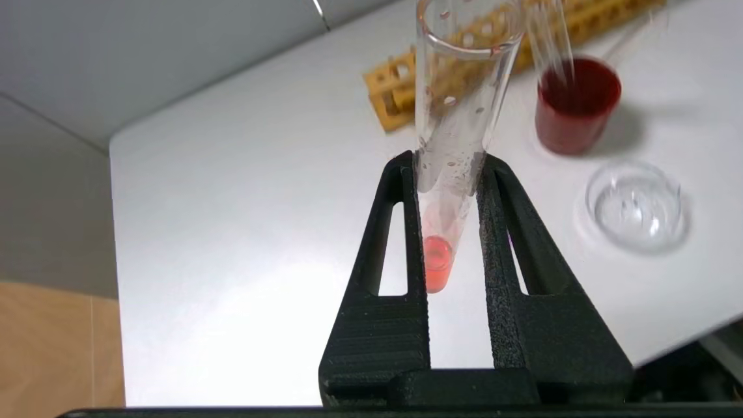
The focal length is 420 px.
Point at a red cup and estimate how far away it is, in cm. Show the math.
Position in the image: (568, 135)
Edges: (549, 148), (596, 59)
Apparent size = sqrt((596 - 549)^2 + (148 - 59)^2) = 101 px
Physical size: about 10.6 cm
Depth = focal length * physical size / apparent size = 420 * 10.6 / 101 = 44.1 cm
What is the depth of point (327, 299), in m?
0.480
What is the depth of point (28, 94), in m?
0.548
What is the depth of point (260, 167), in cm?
57.6
